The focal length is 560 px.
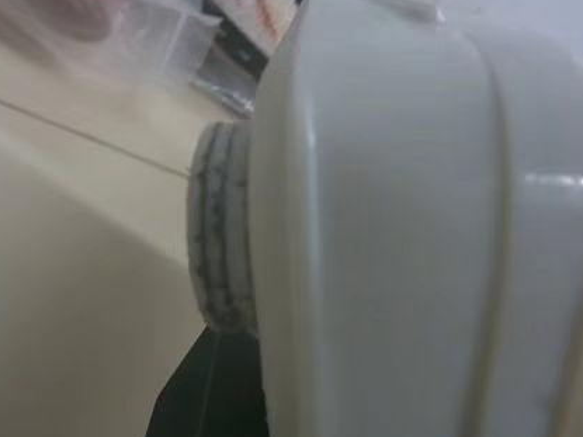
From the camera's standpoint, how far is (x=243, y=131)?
0.202 ft

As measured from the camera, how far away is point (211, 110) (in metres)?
0.321

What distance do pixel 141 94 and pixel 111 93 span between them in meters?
0.019

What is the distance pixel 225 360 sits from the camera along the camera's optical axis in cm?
6.9

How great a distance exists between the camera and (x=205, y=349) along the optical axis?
71mm

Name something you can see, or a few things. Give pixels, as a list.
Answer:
- box (440, 288)

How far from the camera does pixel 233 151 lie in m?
0.060

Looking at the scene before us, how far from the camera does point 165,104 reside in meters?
0.282

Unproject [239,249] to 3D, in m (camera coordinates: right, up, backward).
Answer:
(-0.005, -0.003, -0.059)

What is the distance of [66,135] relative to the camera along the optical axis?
0.701ft

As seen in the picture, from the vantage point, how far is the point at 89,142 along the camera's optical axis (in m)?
0.222

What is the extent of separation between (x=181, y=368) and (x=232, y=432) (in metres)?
0.013

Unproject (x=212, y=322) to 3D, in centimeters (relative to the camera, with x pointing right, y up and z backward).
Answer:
(-0.9, -1.1, -6.0)
